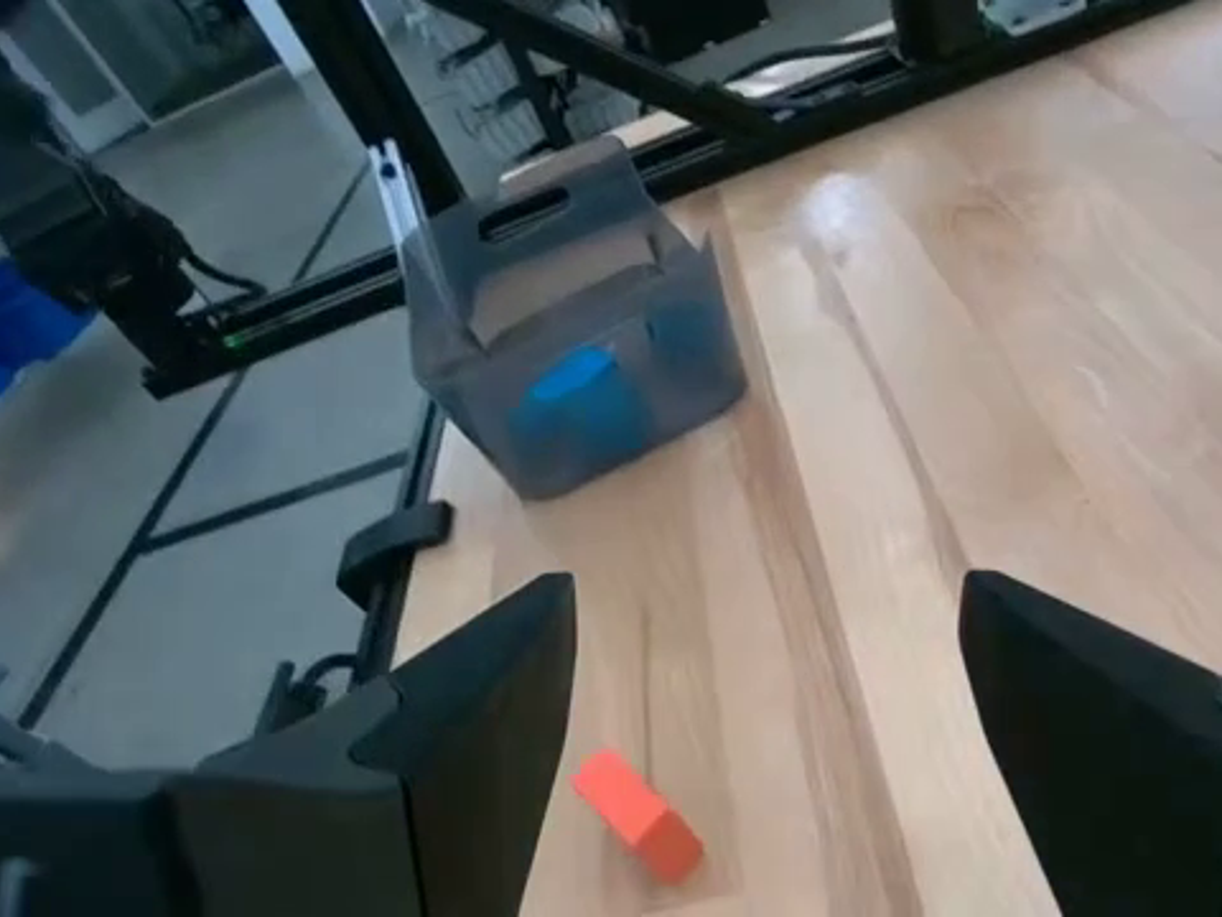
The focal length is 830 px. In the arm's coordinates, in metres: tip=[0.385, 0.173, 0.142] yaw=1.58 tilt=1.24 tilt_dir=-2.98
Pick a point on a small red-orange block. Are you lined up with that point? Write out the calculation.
Small red-orange block: at (645, 824)
Spot straight below the gripper: below the picture
Offset right in the picture ≈ -0.075 m
Offset up in the picture ≈ 0.034 m
Picture right, in the arm's axes = (cos(yaw), sin(yaw)) = (cos(1.58), sin(1.58)) = (-0.009, 1.000)
Picture up, in the arm's axes = (-sin(yaw), cos(yaw)) = (-1.000, -0.009)
Move = offset right × picture right + offset up × picture up = -0.075 × (-0.009, 1.000) + 0.034 × (-1.000, -0.009) = (-0.033, -0.075) m
Goal = tip + move = (0.385, 0.173) + (-0.033, -0.075) = (0.352, 0.098) m
Length of the move = √((-0.033)² + (-0.075)²) = 0.082 m
Lined up (within 0.02 m)? 0.082 ≥ 0.02, so no
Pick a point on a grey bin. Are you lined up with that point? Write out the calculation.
Grey bin: at (576, 365)
Spot straight below the gripper: below the picture
Offset right in the picture ≈ -0.095 m
Offset up in the picture ≈ 0.213 m
Picture right, in the arm's axes = (cos(yaw), sin(yaw)) = (cos(1.58), sin(1.58)) = (-0.009, 1.000)
Picture up, in the arm's axes = (-sin(yaw), cos(yaw)) = (-1.000, -0.009)
Move = offset right × picture right + offset up × picture up = -0.095 × (-0.009, 1.000) + 0.213 × (-1.000, -0.009) = (-0.212, -0.097) m
Goal = tip + move = (0.385, 0.173) + (-0.212, -0.097) = (0.173, 0.076) m
Length of the move = √((-0.212)² + (-0.097)²) = 0.233 m
Lined up (within 0.02 m)? 0.233 ≥ 0.02, so no
